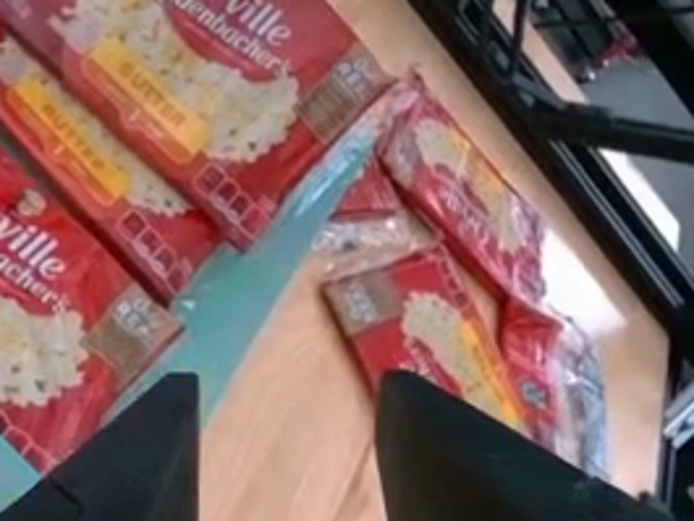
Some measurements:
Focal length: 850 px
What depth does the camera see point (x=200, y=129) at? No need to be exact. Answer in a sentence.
From where the picture was taken, point (x=200, y=129) is about 343 millimeters away.
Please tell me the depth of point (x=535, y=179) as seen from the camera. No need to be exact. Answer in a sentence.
As far as I can tell, point (x=535, y=179) is 685 millimeters from the camera.
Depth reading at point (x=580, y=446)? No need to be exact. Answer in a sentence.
The range from the camera to point (x=580, y=446) is 533 millimeters.
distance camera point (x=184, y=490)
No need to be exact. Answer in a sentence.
From the viewpoint of this photo, point (x=184, y=490) is 84 millimeters away.
